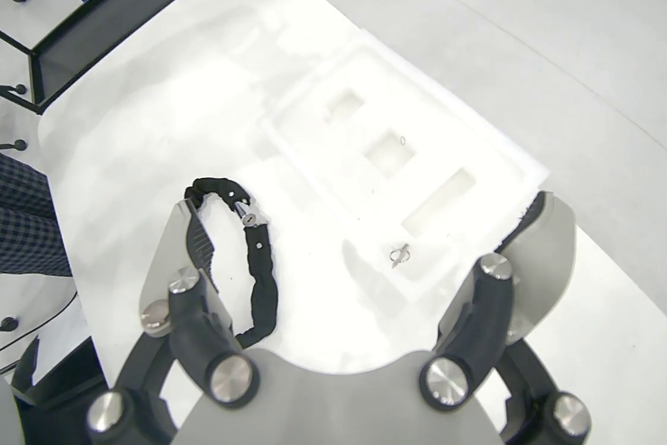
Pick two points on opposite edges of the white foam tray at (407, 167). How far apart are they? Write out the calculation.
Real size ≈ 20.8 cm
Edge pixels: (341, 223), (457, 98)
Size in pixels = √((457 - 341)² + (223 - 98)²) = 171 px
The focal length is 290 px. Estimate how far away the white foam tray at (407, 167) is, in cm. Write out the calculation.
Distance from the camera = focal length · real size / size in pixels = 290 · 20.8 / 171 = 35.3 cm
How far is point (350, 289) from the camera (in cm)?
34.0
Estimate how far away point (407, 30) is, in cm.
121.8
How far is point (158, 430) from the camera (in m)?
0.06
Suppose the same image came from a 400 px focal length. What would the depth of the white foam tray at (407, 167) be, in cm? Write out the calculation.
Distance from the camera = focal length · real size / size in pixels = 400 · 20.8 / 171 = 48.7 cm
